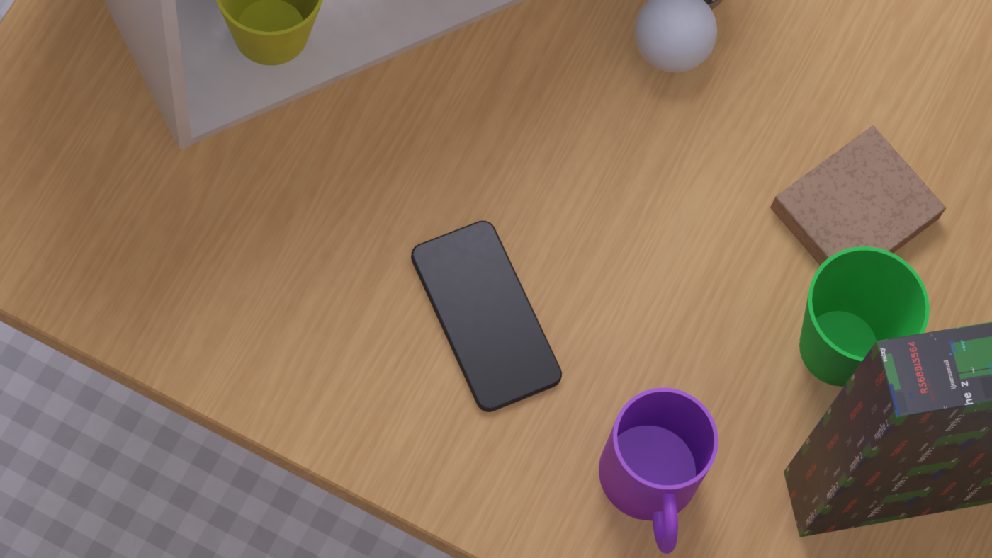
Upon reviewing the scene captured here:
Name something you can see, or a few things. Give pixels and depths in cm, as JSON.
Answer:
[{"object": "ball", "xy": [675, 33], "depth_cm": 184.8}, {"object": "box", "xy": [858, 200], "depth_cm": 185.0}]

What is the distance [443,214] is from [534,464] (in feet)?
0.710

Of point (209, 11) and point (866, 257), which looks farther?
point (209, 11)

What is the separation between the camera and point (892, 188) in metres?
1.856

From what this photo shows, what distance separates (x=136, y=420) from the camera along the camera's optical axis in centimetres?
270.5

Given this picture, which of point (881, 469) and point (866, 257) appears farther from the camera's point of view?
point (866, 257)

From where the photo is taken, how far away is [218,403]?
1779 millimetres

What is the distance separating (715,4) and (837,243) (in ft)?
0.767

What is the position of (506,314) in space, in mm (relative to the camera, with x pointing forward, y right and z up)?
(1813, 8, -27)

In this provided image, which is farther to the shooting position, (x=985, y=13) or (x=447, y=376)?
(x=985, y=13)

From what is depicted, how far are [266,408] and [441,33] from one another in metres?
0.346

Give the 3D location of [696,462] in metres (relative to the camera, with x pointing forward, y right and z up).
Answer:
(1.778, 0.153, -0.140)

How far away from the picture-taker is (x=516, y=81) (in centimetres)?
189.2

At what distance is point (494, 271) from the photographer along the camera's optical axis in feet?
5.985

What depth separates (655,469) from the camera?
1.782 metres

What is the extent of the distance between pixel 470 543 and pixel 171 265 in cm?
31.9

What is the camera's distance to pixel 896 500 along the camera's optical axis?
172.0 centimetres

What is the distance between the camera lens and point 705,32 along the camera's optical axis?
185.6cm
